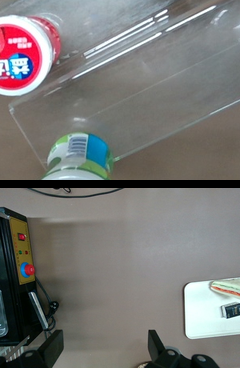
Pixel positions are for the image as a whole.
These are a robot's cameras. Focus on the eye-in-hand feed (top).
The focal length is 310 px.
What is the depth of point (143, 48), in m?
0.230
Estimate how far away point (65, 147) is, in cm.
22.1
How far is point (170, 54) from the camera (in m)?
0.230
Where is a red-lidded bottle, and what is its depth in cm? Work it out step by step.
Pixel: (10, 54)
Endpoints: (13, 15), (13, 95)
Size in pixels = 95 - 15 = 80 px
Real size ~ 5.4 cm
Depth = focal length * real size / size in pixels = 310 * 5.4 / 80 = 20.9 cm
